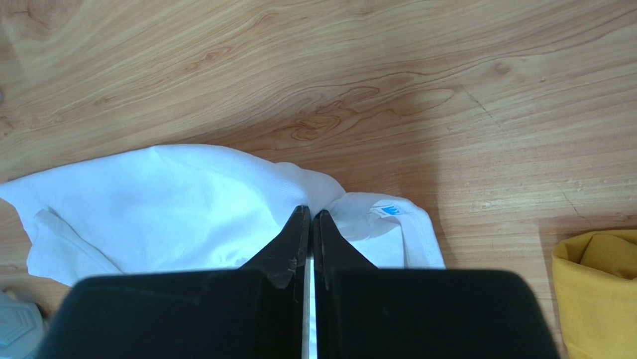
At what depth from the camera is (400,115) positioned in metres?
0.237

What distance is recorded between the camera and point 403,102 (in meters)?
0.234

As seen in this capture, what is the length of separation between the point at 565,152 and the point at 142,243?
41.9 cm

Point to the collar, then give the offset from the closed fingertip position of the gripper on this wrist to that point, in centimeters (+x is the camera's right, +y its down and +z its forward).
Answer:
[310, 213], offset (-0.1, -0.2, -1.0)

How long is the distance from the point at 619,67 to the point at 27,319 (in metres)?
0.772

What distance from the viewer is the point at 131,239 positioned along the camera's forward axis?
38.4 centimetres

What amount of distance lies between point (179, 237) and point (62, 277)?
0.765 ft

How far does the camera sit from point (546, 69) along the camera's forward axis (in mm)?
198

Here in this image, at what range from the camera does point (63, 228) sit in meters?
0.422

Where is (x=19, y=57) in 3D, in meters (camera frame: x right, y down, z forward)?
(-0.336, -0.137, 0.363)

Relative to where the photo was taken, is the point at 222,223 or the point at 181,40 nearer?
the point at 181,40

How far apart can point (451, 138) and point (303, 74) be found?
0.122 meters

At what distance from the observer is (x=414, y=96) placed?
0.754ft

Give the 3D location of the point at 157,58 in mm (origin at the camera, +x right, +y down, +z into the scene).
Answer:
(-147, -112, 297)

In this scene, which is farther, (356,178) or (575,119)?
(356,178)

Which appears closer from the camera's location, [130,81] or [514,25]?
[514,25]

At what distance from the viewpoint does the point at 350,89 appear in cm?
24.4

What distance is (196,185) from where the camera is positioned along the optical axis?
0.319m
